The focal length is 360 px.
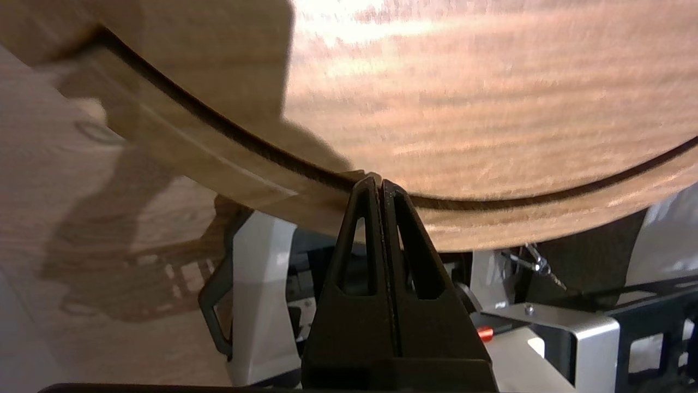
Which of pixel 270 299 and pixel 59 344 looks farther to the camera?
pixel 59 344

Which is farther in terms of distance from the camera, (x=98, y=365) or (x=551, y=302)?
(x=98, y=365)

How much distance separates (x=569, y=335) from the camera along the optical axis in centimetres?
35.5

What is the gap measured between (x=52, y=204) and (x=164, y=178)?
0.715 feet

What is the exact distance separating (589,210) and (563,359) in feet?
0.94

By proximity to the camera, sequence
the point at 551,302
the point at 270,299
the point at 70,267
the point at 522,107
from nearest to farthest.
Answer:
the point at 522,107 → the point at 551,302 → the point at 270,299 → the point at 70,267

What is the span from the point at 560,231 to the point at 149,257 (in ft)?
2.75

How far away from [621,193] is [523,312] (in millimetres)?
279

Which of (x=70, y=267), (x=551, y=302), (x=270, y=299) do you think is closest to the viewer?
(x=551, y=302)

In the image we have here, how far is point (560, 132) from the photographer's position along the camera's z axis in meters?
0.15

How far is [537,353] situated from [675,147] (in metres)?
0.25

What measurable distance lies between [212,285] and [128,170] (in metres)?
0.32

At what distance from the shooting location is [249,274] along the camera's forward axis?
555mm

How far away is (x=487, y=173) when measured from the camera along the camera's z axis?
15.7 centimetres

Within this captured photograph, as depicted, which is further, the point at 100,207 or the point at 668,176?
the point at 100,207

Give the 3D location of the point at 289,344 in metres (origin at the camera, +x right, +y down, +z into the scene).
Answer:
(-0.105, 0.257, 0.624)

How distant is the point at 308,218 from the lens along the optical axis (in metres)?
0.14

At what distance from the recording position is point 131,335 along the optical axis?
87.3 cm

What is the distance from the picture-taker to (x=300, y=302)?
1.988ft

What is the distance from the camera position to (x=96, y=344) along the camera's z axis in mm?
860

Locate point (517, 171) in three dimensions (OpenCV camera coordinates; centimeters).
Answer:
(7.5, -1.2, 15.8)

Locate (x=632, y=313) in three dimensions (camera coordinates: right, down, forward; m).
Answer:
(0.297, 0.120, 0.367)

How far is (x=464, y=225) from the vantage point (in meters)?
0.15
